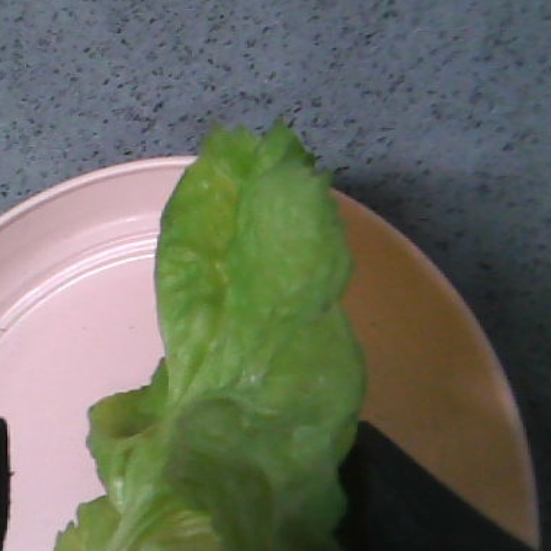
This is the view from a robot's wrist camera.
Question: Please estimate the fingertips' distance from the pink plate.
Answer: About 13.0 centimetres straight-line.

